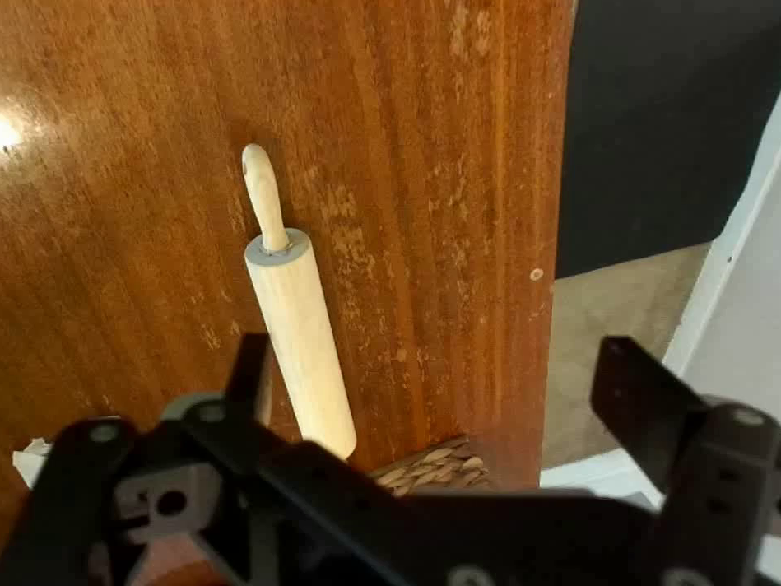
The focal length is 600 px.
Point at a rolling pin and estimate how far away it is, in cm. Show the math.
Location: (304, 340)
Opposite edges: (261, 312), (324, 295)
Size in the image = √((324 - 261)² + (312 - 295)²) = 65 px
Actual size ≈ 5.7 cm
Distance = focal length · actual size / size in the image = 600 · 5.7 / 65 = 52.6 cm
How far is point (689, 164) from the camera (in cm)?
162.1
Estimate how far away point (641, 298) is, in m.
1.936
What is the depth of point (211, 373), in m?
0.605
